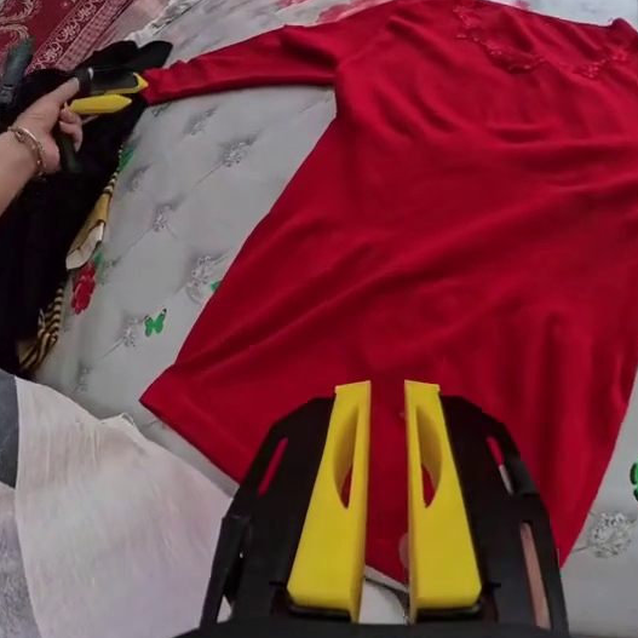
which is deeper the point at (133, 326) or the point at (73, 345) point at (73, 345)
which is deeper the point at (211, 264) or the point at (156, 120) point at (156, 120)
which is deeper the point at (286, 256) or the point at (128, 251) point at (128, 251)
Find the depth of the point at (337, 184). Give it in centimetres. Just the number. 36.0
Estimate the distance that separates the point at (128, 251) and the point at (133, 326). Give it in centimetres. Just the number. 13.7
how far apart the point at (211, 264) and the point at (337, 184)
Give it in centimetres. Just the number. 18.0
